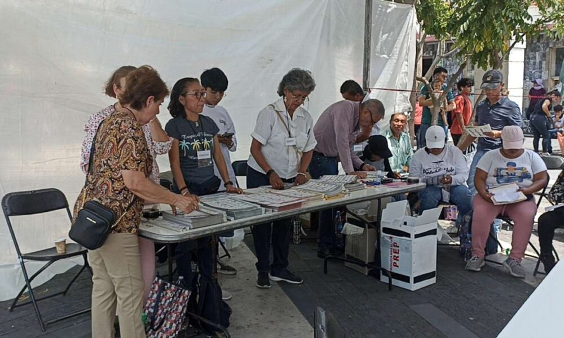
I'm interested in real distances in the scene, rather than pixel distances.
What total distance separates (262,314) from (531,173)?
2.48 m

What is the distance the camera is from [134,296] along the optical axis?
7.55ft

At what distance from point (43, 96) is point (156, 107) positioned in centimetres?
185

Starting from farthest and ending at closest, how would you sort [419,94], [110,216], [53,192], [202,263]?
[419,94] → [53,192] → [202,263] → [110,216]

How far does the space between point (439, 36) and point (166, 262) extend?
490cm

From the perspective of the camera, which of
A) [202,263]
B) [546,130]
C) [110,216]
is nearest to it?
[110,216]

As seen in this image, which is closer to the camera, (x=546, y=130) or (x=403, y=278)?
(x=403, y=278)

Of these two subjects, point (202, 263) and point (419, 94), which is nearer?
point (202, 263)

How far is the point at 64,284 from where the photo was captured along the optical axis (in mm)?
3723

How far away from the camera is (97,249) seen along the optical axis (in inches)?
88.5

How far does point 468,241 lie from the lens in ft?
13.7

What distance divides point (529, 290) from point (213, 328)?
2.37 metres

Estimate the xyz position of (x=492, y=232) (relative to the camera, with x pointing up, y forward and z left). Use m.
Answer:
(-0.55, 4.12, -1.82)

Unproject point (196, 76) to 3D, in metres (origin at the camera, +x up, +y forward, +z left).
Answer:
(0.87, 4.49, 0.80)

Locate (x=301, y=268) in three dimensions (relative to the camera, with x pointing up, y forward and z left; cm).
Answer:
(-84, 403, -16)

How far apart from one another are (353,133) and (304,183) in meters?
0.83

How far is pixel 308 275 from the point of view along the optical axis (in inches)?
151

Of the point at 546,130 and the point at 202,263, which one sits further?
the point at 546,130

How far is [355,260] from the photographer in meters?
3.90

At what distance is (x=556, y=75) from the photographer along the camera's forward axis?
16547 mm

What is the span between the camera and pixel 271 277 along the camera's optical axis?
12.1 ft

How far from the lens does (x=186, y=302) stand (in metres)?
2.51

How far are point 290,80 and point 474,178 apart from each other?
6.31 ft
